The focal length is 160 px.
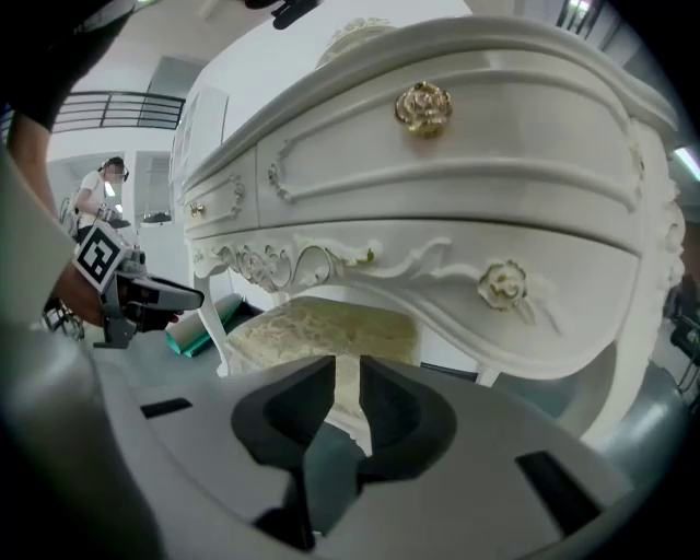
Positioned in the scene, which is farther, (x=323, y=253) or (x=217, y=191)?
(x=217, y=191)

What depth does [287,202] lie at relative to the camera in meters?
0.158

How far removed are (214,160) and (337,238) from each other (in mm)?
283

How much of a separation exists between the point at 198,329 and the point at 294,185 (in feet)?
3.613

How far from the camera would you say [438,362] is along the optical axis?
1.804 feet

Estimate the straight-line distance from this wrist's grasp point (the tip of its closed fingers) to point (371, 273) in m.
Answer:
0.062

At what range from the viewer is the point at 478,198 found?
0.227ft

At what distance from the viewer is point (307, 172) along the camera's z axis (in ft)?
0.435

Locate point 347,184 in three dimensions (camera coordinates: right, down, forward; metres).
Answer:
(0.000, -0.070, 0.115)

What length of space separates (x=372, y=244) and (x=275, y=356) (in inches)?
9.10

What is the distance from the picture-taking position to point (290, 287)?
0.598 feet

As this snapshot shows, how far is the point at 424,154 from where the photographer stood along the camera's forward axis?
0.078 meters

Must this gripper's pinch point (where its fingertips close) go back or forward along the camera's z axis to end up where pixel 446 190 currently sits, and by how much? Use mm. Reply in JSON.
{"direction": "back", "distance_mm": 28}

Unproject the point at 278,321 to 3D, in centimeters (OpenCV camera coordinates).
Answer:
(-14.2, 8.8, 31.8)

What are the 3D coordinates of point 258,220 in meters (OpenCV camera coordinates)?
(-0.115, -0.074, 0.193)

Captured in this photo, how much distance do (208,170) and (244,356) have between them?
353 millimetres

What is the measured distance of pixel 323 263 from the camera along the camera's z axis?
0.145m

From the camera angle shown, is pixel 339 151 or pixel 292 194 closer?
pixel 339 151

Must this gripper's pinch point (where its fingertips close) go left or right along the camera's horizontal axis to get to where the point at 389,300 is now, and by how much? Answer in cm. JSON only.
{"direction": "right", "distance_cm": 3.9}

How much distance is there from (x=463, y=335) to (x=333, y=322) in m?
0.258

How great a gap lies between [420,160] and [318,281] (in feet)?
0.410

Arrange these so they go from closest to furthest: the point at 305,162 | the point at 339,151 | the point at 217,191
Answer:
the point at 339,151
the point at 305,162
the point at 217,191

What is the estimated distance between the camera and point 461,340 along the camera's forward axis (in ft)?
0.305

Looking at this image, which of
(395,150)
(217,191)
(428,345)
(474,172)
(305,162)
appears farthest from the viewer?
(428,345)

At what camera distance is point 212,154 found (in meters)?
0.192

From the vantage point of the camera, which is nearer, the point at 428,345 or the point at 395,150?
the point at 395,150

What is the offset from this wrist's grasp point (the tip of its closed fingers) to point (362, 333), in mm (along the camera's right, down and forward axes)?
(34, 47, 183)
